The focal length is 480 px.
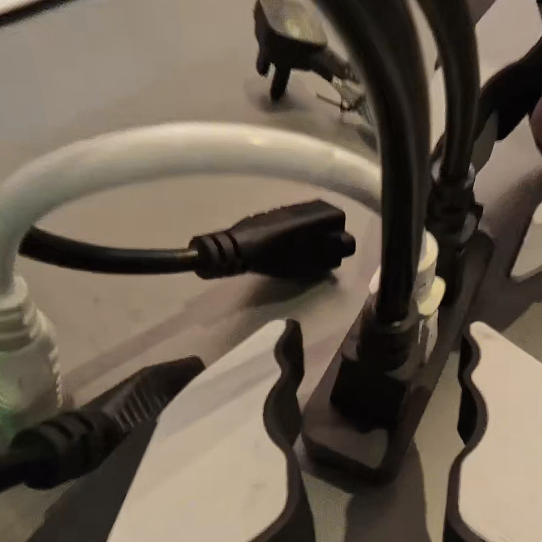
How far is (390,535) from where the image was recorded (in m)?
0.150

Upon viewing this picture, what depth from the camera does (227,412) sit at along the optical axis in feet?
0.313

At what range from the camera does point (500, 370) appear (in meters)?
0.095

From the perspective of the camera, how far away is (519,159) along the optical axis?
26.6 centimetres

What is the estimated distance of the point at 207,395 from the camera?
0.332 ft
